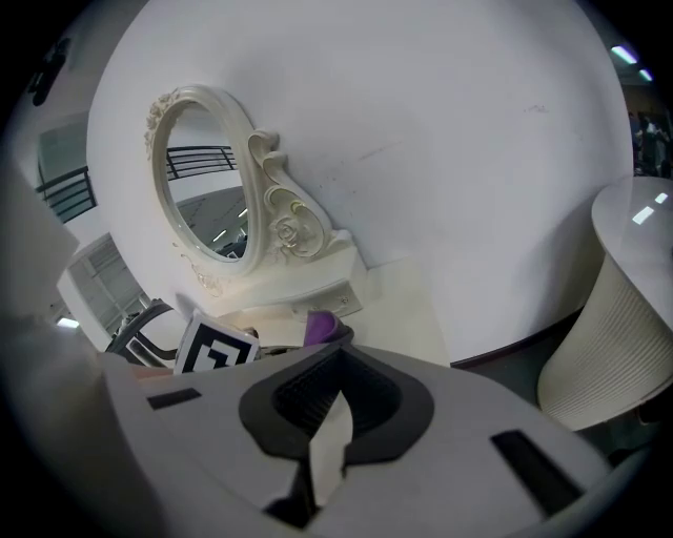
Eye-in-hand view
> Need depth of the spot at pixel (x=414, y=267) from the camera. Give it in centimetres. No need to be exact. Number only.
35
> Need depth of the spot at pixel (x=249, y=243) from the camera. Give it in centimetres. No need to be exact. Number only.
40
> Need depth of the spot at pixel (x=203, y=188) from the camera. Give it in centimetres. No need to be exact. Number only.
264
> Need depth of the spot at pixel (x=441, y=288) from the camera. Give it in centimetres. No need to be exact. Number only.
41
